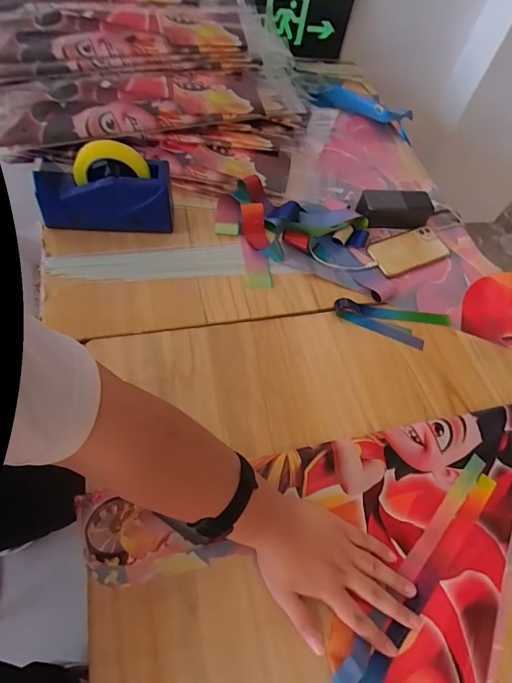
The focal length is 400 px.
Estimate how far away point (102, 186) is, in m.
0.595
